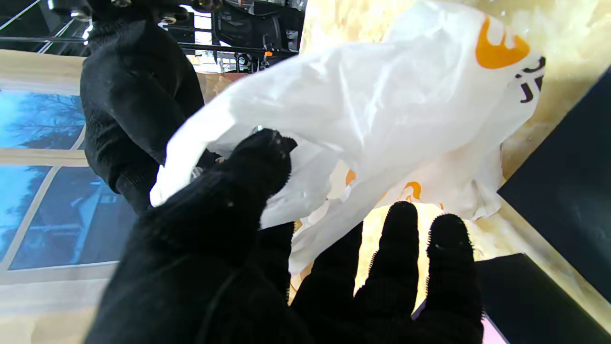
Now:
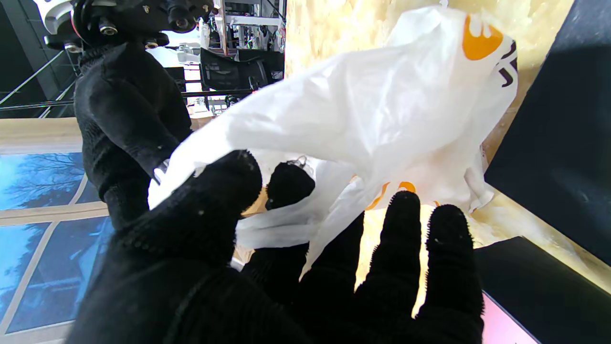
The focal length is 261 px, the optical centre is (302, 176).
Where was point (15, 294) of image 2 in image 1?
[16, 234]
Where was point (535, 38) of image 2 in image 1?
[588, 53]
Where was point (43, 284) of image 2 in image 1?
[44, 227]
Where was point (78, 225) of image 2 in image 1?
[79, 172]
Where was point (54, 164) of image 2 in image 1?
[56, 105]
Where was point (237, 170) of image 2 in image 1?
moved
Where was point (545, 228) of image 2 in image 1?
[550, 250]
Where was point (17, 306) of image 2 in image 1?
[18, 246]
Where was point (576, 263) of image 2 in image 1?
[573, 289]
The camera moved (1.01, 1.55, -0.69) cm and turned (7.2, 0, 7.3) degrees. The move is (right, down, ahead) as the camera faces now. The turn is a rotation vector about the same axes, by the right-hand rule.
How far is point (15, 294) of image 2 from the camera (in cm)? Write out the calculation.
Match in image 1: (16, 234)
Lens distortion: too large to triangulate
Depth ≈ 40.4 cm
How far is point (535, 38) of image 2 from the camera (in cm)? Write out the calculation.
Match in image 1: (588, 53)
Lens distortion: too large to triangulate
Depth ≈ 18.0 cm
